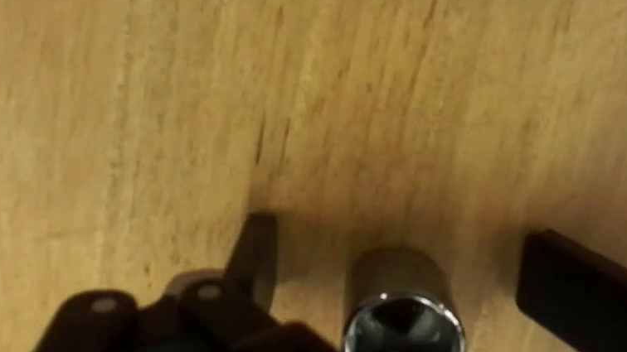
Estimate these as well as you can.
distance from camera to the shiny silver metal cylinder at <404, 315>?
It's about 142 mm away.
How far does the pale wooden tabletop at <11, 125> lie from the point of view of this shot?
Somewhere near 161 mm.
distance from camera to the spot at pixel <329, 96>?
That's 153 mm.
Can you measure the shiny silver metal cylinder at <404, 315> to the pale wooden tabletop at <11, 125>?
I'd say 113 mm.
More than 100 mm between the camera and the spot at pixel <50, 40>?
Yep.
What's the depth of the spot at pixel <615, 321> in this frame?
Approximately 131 mm.
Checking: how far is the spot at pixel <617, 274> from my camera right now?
Estimated at 132 mm.
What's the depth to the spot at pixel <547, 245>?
Approximately 155 mm.
